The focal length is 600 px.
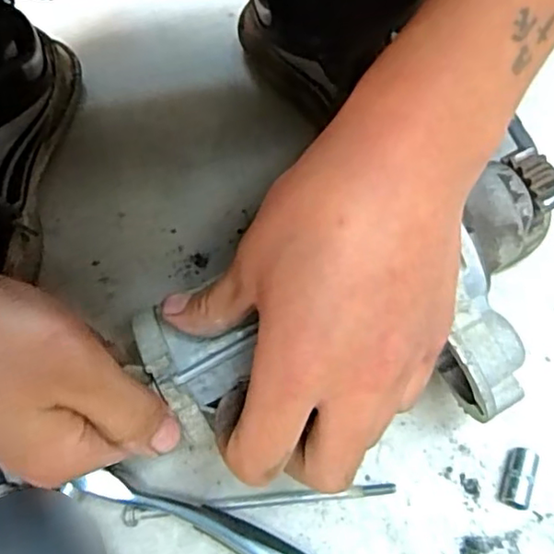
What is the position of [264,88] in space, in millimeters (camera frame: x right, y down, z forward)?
(-9, -136, 431)

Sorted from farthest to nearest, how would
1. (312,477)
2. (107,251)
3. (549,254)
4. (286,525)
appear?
(107,251) > (549,254) > (286,525) > (312,477)

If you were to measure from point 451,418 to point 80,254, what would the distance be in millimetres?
235

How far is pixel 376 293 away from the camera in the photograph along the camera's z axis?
191 mm

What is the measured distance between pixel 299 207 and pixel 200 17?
1.136 feet

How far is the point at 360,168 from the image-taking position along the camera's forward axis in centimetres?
19.1

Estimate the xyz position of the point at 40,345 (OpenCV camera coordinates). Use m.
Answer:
(-0.079, 0.023, 0.205)

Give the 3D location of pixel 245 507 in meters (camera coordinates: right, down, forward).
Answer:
(-0.015, 0.108, 0.287)

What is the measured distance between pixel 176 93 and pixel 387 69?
0.935 ft

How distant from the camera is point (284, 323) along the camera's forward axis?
193 millimetres

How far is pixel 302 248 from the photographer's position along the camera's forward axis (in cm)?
19.5

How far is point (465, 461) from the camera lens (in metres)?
0.29

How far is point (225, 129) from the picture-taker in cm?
41.7

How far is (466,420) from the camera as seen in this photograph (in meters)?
0.30

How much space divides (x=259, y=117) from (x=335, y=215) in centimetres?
24.7

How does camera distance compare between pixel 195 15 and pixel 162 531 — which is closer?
pixel 162 531

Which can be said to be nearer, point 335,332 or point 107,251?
point 335,332

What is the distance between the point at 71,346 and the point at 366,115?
0.414 ft

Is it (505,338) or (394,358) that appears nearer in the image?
(394,358)

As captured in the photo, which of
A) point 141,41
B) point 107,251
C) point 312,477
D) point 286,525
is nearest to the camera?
point 312,477

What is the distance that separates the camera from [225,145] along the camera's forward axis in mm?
408

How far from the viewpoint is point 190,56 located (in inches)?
18.23

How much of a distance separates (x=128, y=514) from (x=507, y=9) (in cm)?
26.0
